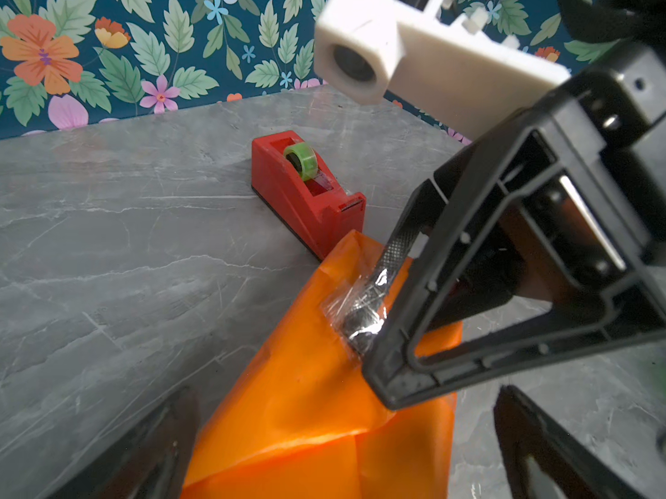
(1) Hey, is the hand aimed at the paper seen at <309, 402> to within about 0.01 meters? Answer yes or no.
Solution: No.
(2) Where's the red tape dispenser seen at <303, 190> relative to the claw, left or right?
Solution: Left, no doubt.
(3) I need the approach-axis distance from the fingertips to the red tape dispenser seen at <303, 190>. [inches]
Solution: About 9.6 inches.
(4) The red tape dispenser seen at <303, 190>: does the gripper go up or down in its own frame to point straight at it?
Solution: Move the gripper down.
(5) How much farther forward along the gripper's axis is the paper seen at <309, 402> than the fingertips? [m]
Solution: The paper seen at <309, 402>: 0.011 meters.
